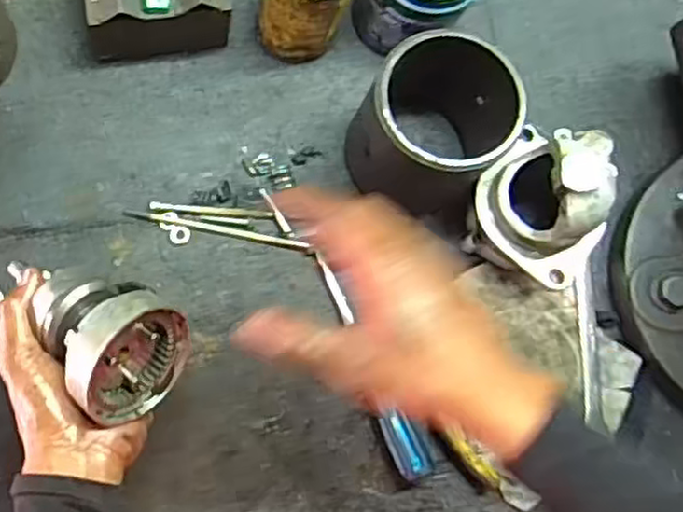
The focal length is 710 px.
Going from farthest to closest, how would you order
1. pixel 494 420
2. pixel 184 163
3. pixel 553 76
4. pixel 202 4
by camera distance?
pixel 553 76
pixel 184 163
pixel 202 4
pixel 494 420

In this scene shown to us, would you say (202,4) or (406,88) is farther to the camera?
(406,88)

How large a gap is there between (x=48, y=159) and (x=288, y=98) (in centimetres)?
22.4

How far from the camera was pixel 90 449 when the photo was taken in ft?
1.375

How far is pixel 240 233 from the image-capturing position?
2.009ft

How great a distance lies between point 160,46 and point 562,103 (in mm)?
377

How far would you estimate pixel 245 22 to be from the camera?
0.661m

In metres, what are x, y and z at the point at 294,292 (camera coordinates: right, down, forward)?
(-0.043, 0.031, 0.620)

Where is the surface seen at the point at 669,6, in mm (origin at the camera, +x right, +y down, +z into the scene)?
(312, -245, 754)

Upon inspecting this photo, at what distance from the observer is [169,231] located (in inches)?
23.74

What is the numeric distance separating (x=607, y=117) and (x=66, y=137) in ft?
1.638

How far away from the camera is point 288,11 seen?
58.0 centimetres

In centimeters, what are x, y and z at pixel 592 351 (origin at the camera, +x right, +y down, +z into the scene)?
(20.3, 7.8, 64.6)

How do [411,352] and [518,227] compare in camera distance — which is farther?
[518,227]

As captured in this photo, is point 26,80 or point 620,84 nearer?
point 26,80

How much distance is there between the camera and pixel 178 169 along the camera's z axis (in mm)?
617

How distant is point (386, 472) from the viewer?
606 mm

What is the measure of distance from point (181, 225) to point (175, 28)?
182mm

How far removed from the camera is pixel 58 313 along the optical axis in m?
0.437

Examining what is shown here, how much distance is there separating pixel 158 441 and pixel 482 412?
0.322 metres

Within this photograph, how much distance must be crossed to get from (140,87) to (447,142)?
0.927 feet

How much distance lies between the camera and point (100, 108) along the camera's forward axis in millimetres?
612

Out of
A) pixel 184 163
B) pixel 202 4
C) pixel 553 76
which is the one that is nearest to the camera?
pixel 202 4
